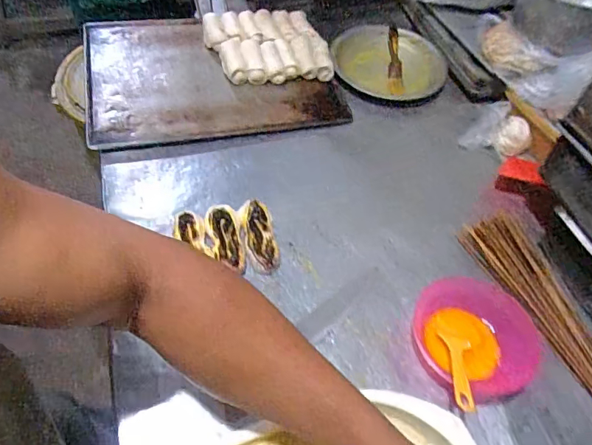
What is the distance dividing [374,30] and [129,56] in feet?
1.615

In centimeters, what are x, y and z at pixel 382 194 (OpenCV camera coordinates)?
(13.5, -4.5, 74.0)

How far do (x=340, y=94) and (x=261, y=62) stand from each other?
0.159 metres

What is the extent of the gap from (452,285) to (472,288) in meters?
0.024

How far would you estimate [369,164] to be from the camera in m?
0.776

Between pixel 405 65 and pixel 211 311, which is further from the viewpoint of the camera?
pixel 405 65

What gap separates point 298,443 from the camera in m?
0.489

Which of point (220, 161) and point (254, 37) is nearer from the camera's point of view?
point (220, 161)

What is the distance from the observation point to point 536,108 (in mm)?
779

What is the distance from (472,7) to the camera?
893 millimetres

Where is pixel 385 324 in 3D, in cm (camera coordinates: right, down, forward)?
(11.2, 12.9, 60.6)

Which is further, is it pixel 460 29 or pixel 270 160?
pixel 460 29

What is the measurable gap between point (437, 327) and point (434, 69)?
1.672 feet

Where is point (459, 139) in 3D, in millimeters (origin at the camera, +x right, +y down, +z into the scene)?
(276, -144, 809)

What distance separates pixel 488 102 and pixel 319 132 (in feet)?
1.005

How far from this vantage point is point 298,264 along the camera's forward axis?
0.646 metres

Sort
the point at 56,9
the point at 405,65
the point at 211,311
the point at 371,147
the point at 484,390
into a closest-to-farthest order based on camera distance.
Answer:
the point at 211,311, the point at 484,390, the point at 371,147, the point at 405,65, the point at 56,9

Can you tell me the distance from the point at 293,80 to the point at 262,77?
58mm

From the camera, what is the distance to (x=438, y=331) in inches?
23.60

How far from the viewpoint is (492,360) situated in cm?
58.5

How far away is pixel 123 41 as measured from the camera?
33.22 inches

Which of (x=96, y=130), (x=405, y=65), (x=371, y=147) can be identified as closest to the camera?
(x=96, y=130)

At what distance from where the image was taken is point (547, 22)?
770 millimetres
